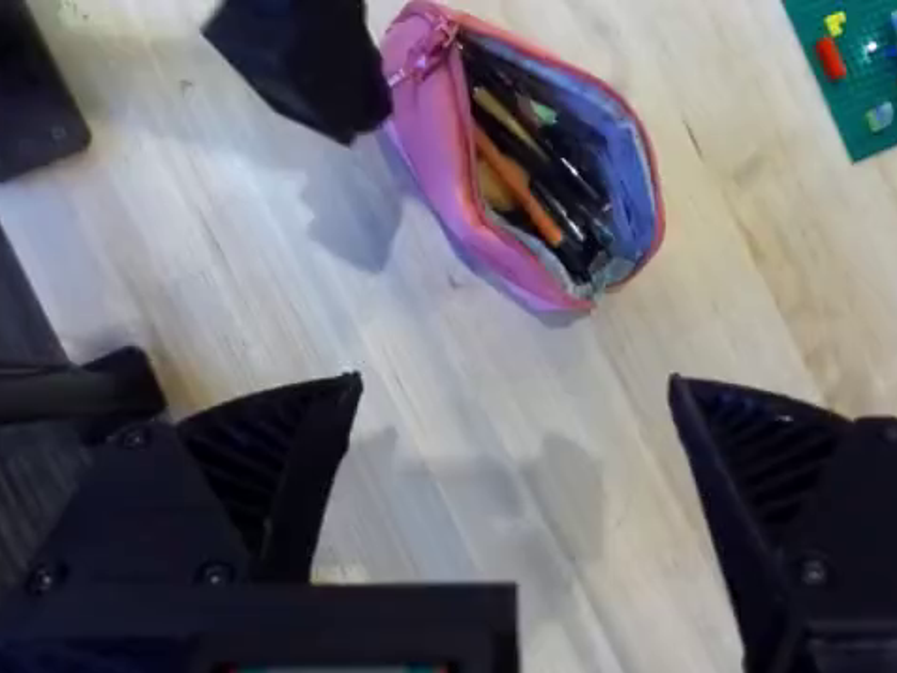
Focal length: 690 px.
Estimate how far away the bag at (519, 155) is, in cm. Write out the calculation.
Physical size ≈ 21.5 cm
Edge pixels: (382, 43), (647, 260)
Size in pixels = √((647 - 382)² + (260 - 43)²) = 343 px
Distance = focal length · physical size / size in pixels = 690 · 21.5 / 343 = 43.3 cm
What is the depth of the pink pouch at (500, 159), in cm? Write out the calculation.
Physical size ≈ 12.2 cm
Edge pixels: (440, 220), (587, 73)
Size in pixels = √((587 - 440)² + (220 - 73)²) = 208 px
Distance = focal length · physical size / size in pixels = 690 · 12.2 / 208 = 40.5 cm
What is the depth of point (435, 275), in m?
0.472
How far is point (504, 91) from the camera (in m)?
0.432
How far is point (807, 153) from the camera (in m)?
0.529
